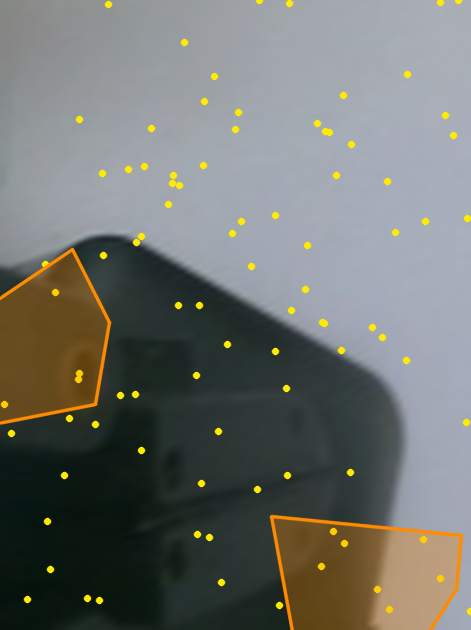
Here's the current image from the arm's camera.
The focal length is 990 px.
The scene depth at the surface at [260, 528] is 9.0 cm.
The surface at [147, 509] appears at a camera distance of 7.6 cm.
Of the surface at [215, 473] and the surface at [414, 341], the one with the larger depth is the surface at [414, 341].
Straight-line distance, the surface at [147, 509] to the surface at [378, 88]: 17.6 cm.
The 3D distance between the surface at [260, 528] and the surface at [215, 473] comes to 0.9 cm.
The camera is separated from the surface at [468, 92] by 25.5 cm.
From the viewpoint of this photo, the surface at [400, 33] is 24.2 cm away.
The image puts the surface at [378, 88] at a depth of 23.3 cm.
